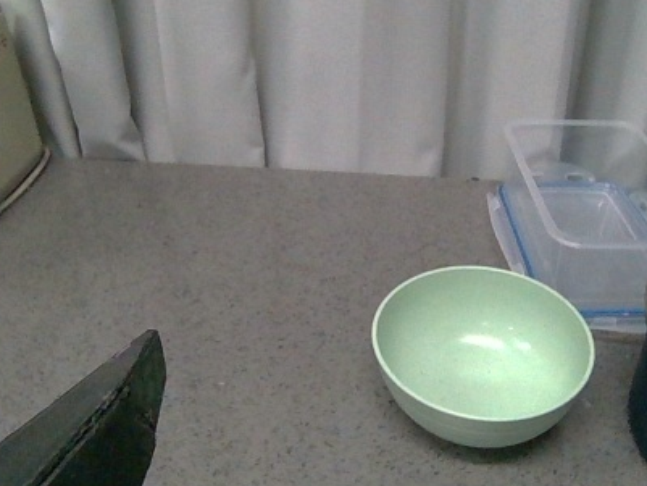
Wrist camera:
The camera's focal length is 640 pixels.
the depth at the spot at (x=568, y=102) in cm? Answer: 61.8cm
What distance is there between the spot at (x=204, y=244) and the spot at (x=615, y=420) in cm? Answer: 36.3cm
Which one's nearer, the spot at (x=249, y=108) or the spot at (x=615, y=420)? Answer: The spot at (x=615, y=420)
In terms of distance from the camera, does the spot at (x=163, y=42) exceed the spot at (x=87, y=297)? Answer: Yep
